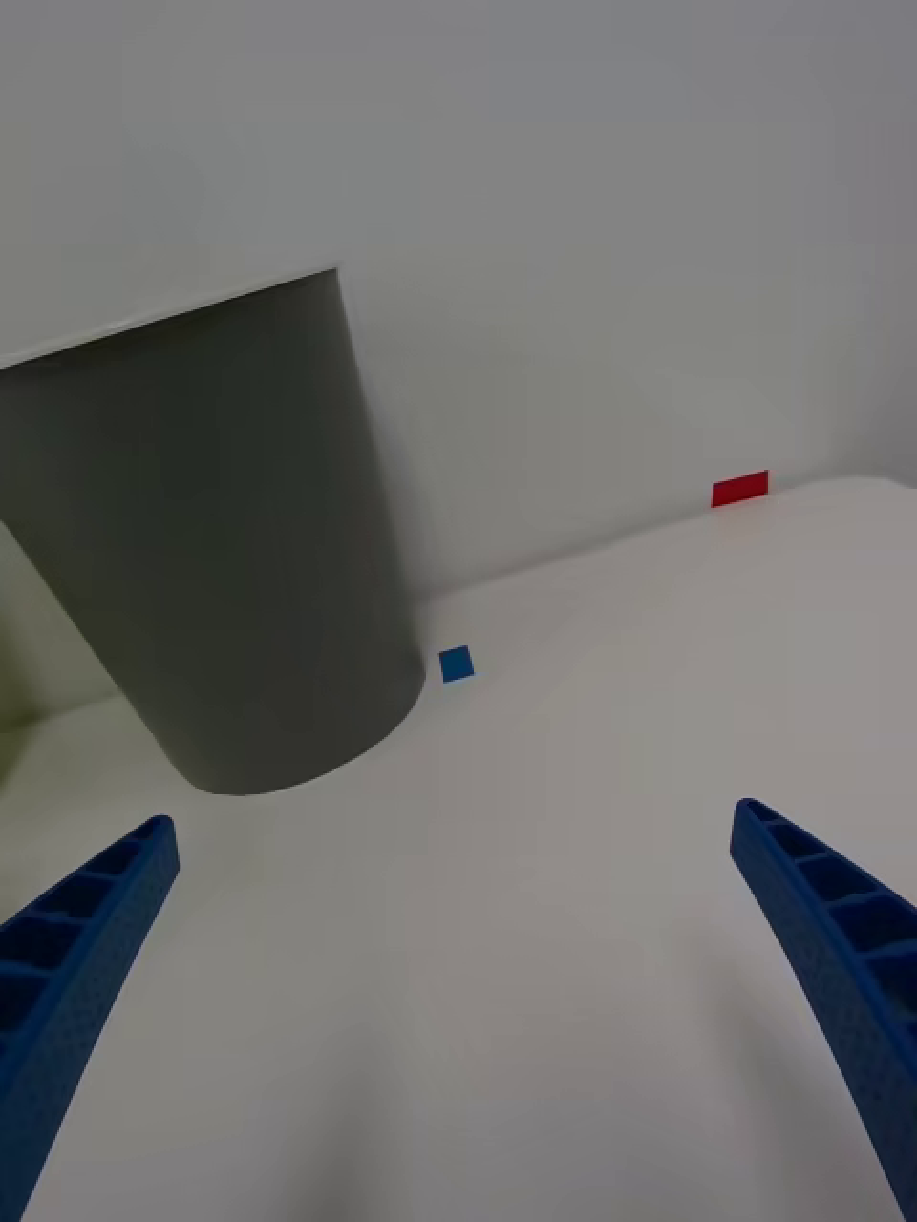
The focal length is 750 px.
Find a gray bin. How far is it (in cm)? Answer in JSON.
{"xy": [218, 552], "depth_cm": 32.2}
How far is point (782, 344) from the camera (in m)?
0.51
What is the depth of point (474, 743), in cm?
37.9
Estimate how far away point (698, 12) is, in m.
0.42
